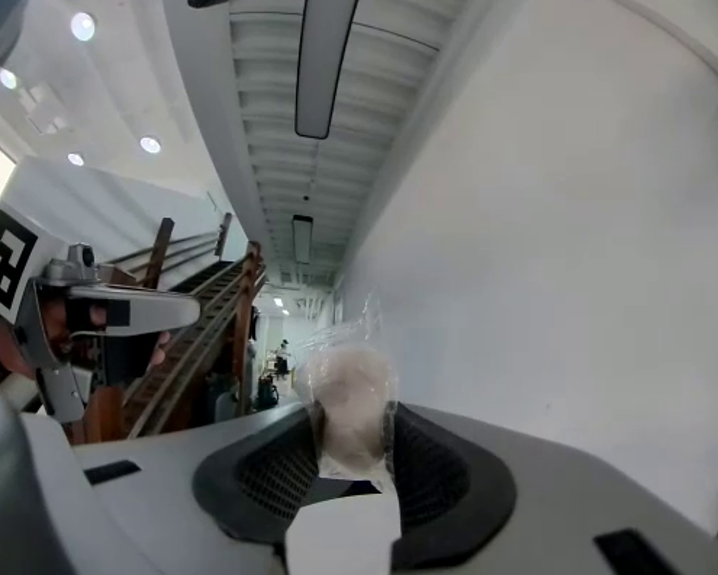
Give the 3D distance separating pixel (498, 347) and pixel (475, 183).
50.4cm.
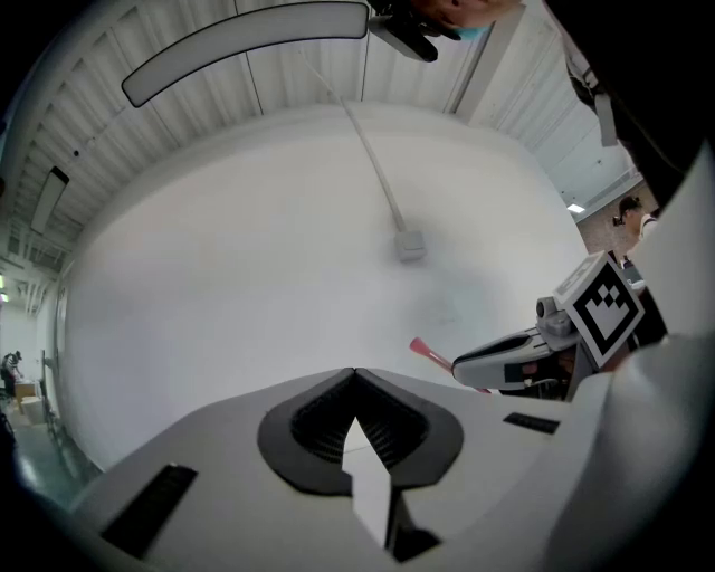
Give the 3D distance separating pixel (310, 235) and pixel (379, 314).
34.0cm.
